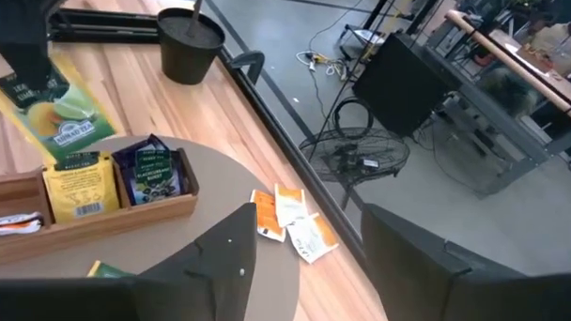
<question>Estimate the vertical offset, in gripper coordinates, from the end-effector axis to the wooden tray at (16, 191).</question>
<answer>0.090m down.</answer>
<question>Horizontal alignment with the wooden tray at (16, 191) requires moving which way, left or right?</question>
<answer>Left.</answer>
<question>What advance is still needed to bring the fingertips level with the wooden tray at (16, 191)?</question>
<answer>0.206m.</answer>
